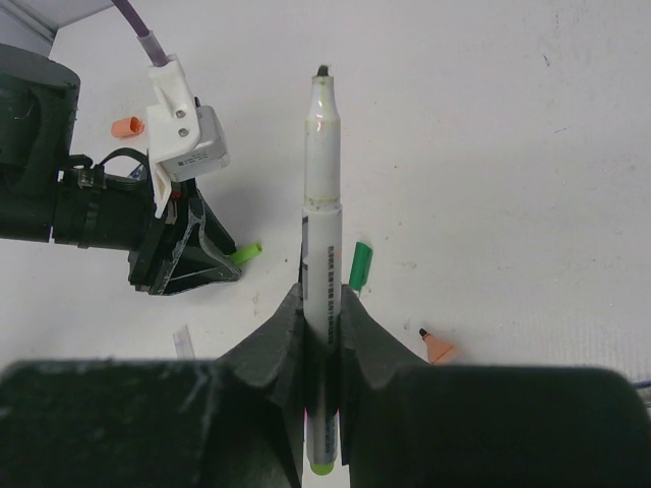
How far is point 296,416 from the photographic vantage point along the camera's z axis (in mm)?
88

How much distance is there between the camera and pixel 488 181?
0.319 meters

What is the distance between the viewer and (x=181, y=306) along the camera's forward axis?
0.415 meters

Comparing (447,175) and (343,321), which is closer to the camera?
(343,321)

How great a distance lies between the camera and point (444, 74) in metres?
0.366

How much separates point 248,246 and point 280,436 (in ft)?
1.133

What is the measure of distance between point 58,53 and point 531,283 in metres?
0.867

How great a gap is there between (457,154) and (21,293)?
590 mm

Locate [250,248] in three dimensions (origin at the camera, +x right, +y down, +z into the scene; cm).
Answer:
(-7.6, 0.2, 39.5)

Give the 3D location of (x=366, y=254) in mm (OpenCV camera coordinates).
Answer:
(34, 7, 337)

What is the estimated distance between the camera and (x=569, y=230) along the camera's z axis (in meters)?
0.284

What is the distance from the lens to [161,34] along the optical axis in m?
0.592

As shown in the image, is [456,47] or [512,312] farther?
[456,47]

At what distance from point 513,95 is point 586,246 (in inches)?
5.59

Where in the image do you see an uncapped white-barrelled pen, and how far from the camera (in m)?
(322,193), 0.093 m

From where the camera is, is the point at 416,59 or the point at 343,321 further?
the point at 416,59

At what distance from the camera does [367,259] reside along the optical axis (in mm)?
339

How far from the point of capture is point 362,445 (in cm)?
6.1
